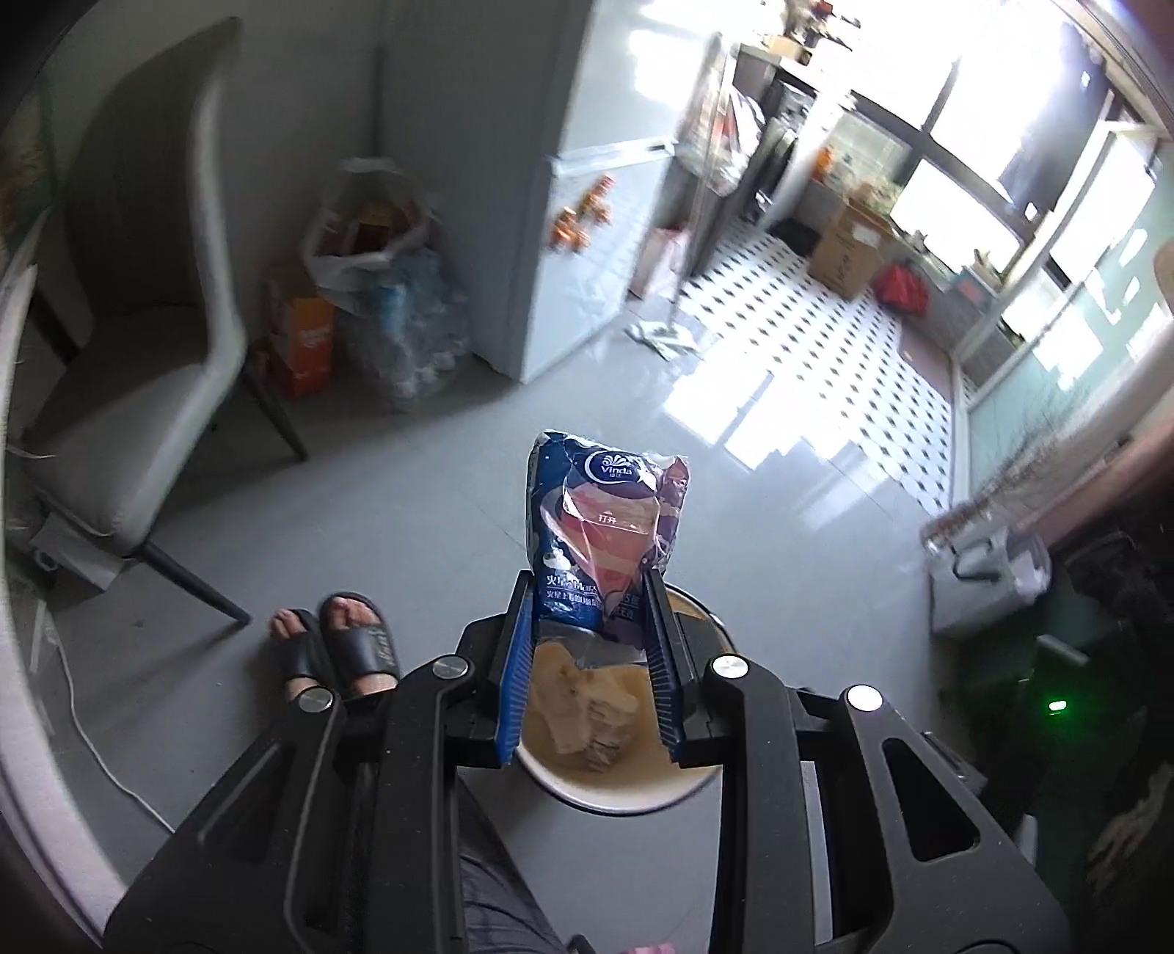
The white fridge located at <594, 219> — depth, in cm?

Around 83.4 cm.

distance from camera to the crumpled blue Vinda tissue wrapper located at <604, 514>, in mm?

It's about 126 mm away.

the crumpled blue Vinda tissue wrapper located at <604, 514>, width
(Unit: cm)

Maybe 4.1 cm.

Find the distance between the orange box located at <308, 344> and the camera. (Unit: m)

The camera is 0.844 m from the orange box located at <308, 344>.

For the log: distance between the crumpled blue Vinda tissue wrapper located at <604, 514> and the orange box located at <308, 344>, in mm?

Estimated: 996 mm.

